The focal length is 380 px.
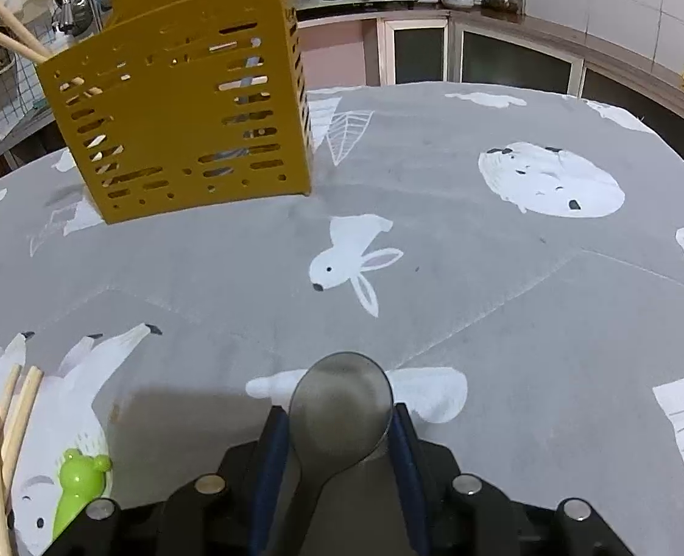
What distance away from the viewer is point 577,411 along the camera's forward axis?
114mm

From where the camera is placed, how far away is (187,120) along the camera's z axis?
0.186 m

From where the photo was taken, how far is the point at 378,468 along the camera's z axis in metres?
0.110

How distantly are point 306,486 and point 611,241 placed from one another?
0.665 feet

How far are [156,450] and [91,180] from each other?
18.6 cm

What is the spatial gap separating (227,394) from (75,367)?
8.5cm

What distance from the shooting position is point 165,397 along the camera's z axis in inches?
5.20

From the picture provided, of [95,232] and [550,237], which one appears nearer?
[550,237]

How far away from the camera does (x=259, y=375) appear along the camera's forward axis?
0.138 meters

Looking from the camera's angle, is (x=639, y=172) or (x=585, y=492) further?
(x=639, y=172)

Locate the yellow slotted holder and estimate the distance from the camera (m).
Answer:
[183,112], 0.182 m

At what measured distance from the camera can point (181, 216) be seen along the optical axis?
219mm

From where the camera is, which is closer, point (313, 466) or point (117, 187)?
point (313, 466)

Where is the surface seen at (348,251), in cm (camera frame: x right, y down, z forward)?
(0.3, -1.3, 18.1)

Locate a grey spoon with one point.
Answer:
(340,404)

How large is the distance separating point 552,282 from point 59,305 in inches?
10.52

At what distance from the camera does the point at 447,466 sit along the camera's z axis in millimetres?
81

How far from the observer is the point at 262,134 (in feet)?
0.649

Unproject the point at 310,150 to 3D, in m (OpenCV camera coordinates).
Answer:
(-0.020, -0.084, 0.237)
